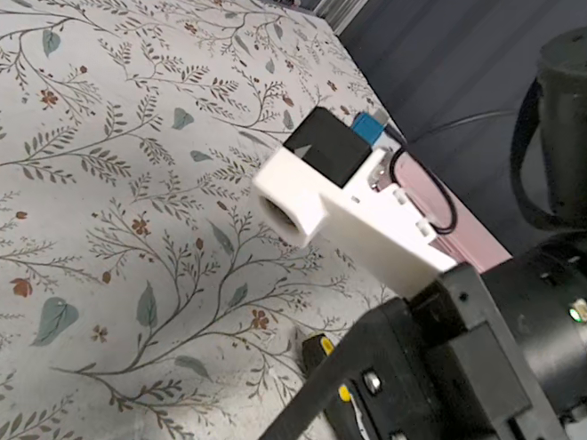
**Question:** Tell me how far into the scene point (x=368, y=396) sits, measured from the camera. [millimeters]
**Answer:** about 212mm

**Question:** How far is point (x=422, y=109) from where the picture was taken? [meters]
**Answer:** about 0.835m

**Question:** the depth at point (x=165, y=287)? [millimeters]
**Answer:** about 400mm

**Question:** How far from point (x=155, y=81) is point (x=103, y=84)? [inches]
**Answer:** about 2.2in

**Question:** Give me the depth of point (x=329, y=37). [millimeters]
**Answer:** about 831mm

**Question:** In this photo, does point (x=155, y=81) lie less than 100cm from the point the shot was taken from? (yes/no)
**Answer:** yes

